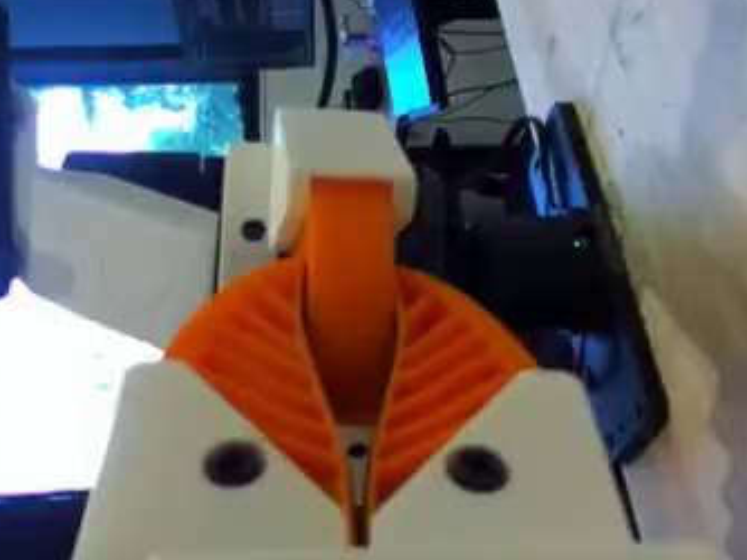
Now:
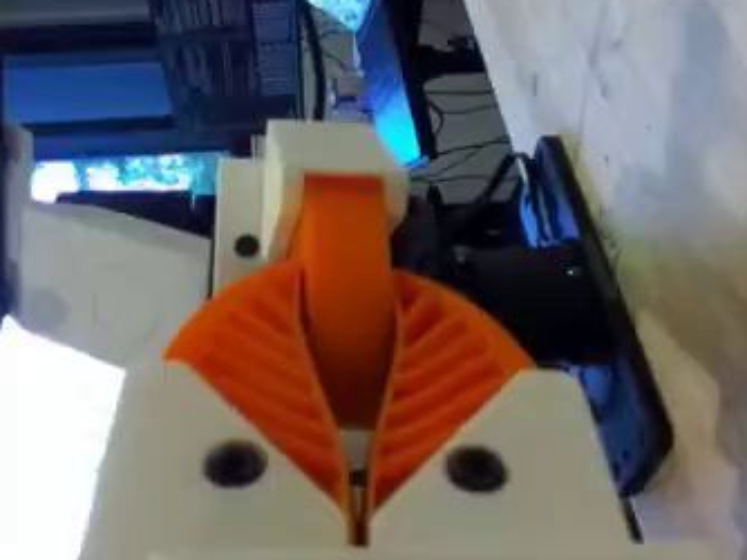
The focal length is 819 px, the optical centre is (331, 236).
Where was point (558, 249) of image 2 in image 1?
[565, 219]
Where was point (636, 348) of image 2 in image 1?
[637, 324]
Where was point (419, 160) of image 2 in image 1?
[428, 108]
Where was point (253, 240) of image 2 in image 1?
[260, 226]
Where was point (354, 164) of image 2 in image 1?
[362, 167]
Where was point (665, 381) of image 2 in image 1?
[665, 360]
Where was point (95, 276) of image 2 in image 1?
[103, 243]
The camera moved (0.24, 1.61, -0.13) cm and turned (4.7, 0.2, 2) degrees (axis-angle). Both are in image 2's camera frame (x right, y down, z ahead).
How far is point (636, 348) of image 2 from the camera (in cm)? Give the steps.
Match in image 1: (637, 324)
Lens distortion: small
With the camera's turn undone = (637, 324) rotated by (-4.7, -0.2, -2) degrees = (641, 382)
Parallax in y = 382 − 348 = 34 px
Pixels from centre = 382 − 236 = 146 px
Depth = (focal length × move down − pixels from centre × move ahead) / parallax = (819 × 1.61 − 146 × (-0.13)) / 34 = (1318.59 − (-18.98)) / 34 = 1337.57 / 34 = 39.3 cm
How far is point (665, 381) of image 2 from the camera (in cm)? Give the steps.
Match in image 1: (665, 360)
Lens distortion: small
With the camera's turn undone = (665, 360) rotated by (-4.7, -0.2, -2) degrees = (672, 418)
Parallax in y = 418 − 381 = 37 px
Pixels from centre = 418 − 236 = 182 px
Depth = (focal length × move down − pixels from centre × move ahead) / parallax = (819 × 1.61 − 182 × (-0.13)) / 37 = (1318.59 − (-23.66)) / 37 = 1342.25 / 37 = 36.3 cm
